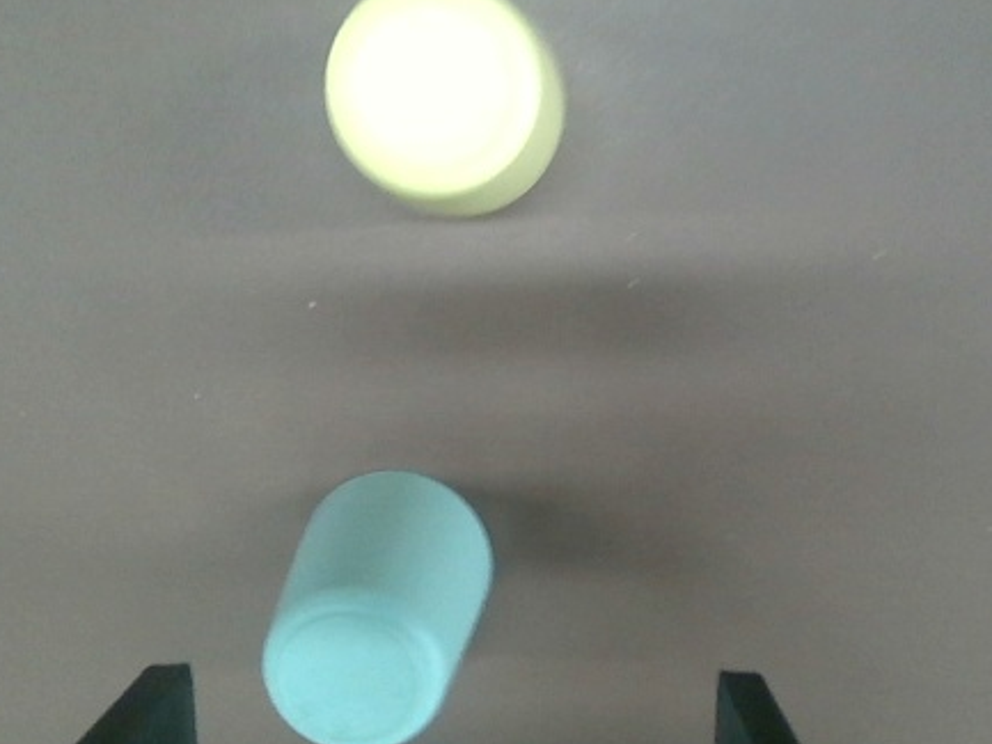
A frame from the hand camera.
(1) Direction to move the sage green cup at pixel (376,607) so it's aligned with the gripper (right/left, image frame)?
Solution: right
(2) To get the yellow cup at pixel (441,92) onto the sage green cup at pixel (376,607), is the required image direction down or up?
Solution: down
